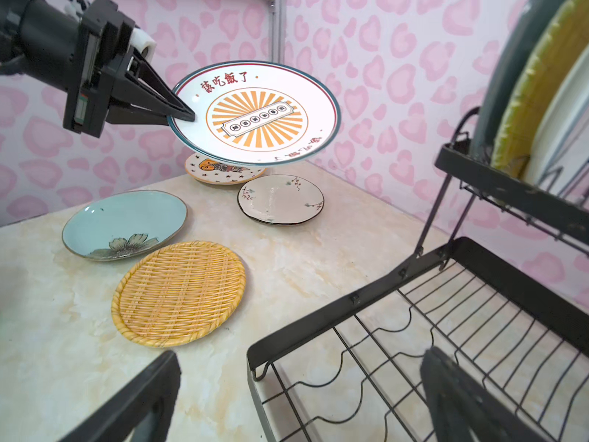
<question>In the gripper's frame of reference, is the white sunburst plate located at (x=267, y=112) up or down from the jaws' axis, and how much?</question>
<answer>up by 6.2 cm</answer>
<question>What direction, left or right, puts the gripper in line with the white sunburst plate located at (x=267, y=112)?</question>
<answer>left</answer>
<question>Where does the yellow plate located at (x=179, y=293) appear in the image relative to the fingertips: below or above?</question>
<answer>above</answer>
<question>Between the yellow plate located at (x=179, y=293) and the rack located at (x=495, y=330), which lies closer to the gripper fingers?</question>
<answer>yellow plate</answer>
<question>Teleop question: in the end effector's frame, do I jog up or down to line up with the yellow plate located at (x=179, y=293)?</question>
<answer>down</answer>
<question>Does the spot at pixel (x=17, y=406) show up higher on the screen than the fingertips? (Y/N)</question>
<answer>N</answer>
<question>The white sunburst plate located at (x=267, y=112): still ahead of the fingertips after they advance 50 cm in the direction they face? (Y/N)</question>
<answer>N</answer>
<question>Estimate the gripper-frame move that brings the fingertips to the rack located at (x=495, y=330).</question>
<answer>right by 28.5 cm / down by 20.1 cm / forward by 18.6 cm</answer>
